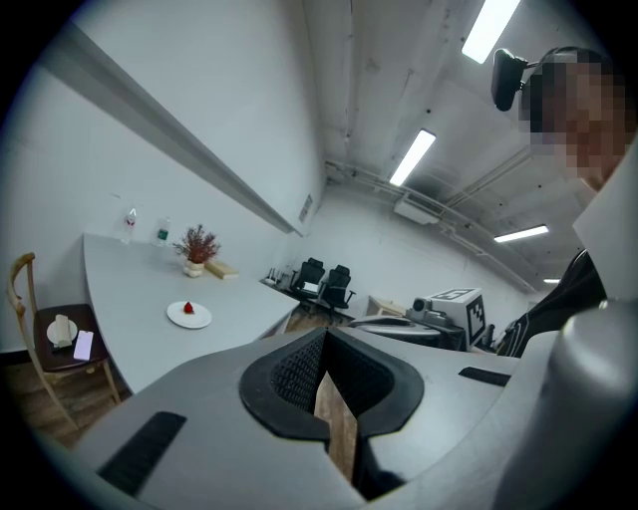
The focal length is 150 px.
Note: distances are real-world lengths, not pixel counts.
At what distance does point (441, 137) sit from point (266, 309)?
2.949 metres

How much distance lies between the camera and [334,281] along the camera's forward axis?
3236mm

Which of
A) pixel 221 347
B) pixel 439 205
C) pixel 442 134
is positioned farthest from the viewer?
pixel 439 205

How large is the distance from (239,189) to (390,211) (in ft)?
11.031

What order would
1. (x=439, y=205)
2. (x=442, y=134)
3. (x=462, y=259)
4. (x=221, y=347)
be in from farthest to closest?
(x=462, y=259) → (x=439, y=205) → (x=442, y=134) → (x=221, y=347)

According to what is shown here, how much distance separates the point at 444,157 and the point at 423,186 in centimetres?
97.3

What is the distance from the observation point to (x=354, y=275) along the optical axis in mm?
3465

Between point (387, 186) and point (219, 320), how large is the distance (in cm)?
355.5

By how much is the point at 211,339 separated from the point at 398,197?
4.003 m

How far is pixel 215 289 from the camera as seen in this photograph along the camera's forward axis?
2.229 ft

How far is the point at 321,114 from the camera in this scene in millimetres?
1786

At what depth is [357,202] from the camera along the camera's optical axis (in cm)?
361.3

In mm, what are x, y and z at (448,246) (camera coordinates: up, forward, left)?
(199, 3294, -3306)

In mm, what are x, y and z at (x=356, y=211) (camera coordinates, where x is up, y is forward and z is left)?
(1050, 3596, -841)

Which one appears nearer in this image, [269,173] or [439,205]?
[269,173]

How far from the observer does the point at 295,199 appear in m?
2.367

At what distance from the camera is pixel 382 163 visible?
2.587m

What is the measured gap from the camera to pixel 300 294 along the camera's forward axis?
2.692m

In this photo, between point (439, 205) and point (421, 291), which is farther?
point (421, 291)

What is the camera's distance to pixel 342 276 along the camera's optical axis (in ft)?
10.666

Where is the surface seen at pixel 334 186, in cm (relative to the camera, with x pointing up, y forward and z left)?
(174.9, 370.5, -31.5)

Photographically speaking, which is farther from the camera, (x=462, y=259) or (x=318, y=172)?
(x=462, y=259)

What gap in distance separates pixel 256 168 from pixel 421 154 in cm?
197.5
